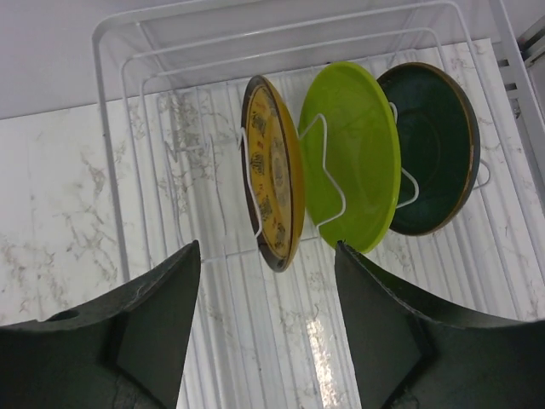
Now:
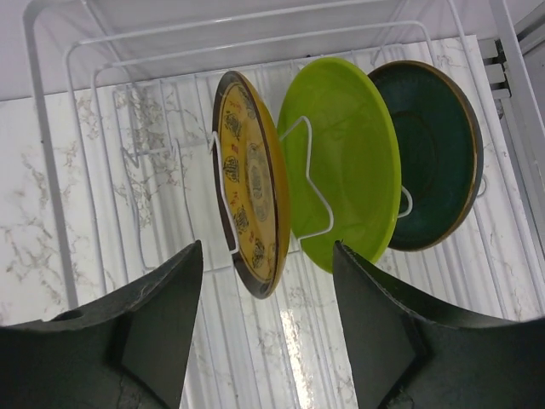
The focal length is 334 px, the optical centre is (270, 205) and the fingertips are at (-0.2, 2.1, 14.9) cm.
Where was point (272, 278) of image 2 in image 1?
[287, 255]
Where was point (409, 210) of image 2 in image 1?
[415, 196]
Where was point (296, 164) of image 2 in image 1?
[315, 158]
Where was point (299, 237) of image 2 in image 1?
[317, 224]
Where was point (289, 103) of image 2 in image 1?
[309, 104]
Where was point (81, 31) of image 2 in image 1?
[134, 47]
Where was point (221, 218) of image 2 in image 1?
[248, 207]
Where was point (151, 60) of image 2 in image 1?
[189, 69]
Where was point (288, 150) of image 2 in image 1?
[307, 145]
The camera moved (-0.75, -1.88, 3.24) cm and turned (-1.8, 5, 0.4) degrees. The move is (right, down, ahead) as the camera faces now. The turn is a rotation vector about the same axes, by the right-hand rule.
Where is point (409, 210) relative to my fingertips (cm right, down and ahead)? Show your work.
In image 1: (415, 196)
Lens distortion: small
Corrected for the turn = (415, 196) rotated by (1.8, -5, -0.4) degrees = (382, 185)
Disparity in x = 382 - 409 = -27 px
Pixels from centre = 382 - 270 = 112 px
Depth = (focal length * move right - pixels from centre * move ahead) / disparity = (334 * (-0.75) - 112 * 3.24) / (-27) = (-250.5 - 362.88) / (-27) = -613.38 / (-27) = 22.7 cm
Right of the camera = (x - centre x) * depth / focal length = (409 - 270) * 22.7 / 334 = 9.4 cm
Down from the camera = (y - centre y) * depth / focal length = (210 - 205) * 22.7 / 334 = 0.3 cm
From the fingertips = (right, down, depth) - fingertips = (9.4, 0.3, 22.7) - (-0.2, 2.1, 14.9) = (9.6, -1.8, 7.8) cm
Between the fingers? no
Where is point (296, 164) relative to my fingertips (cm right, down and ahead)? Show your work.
In image 1: (315, 158)
Lens distortion: small
Corrected for the turn = (315, 158) rotated by (1.8, -5, -0.4) degrees = (285, 147)
Disparity in y = 147 - 164 = -17 px
Pixels from centre = 147 - 205 = -58 px
Depth = (focal length * move down - pixels from centre * move ahead) / disparity = (334 * (-1.88) - (-58) * 3.24) / (-17) = (-627.92 - (-187.92)) / (-17) = -440 / (-17) = 25.9 cm
Right of the camera = (x - centre x) * depth / focal length = (296 - 270) * 25.9 / 334 = 2.0 cm
Down from the camera = (y - centre y) * depth / focal length = (164 - 205) * 25.9 / 334 = -3.2 cm
From the fingertips = (right, down, depth) - fingertips = (2.0, -3.2, 25.9) - (-0.2, 2.1, 14.9) = (2.2, -5.3, 11.0) cm
Between the fingers? no
